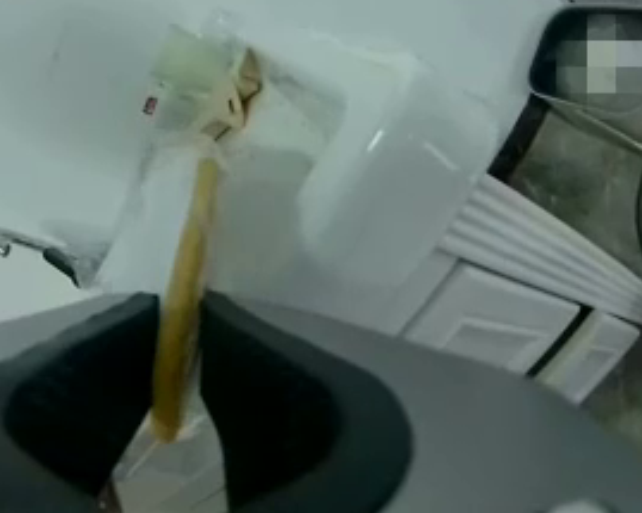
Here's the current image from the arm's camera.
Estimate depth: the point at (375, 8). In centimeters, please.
50 centimetres.
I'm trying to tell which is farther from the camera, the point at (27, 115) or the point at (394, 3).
The point at (394, 3) is deeper.
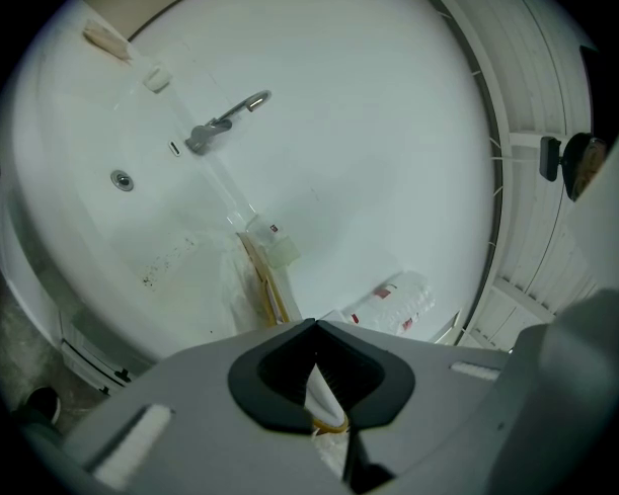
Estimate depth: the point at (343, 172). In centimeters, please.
51 centimetres.
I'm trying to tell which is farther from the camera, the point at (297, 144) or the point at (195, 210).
The point at (297, 144) is deeper.
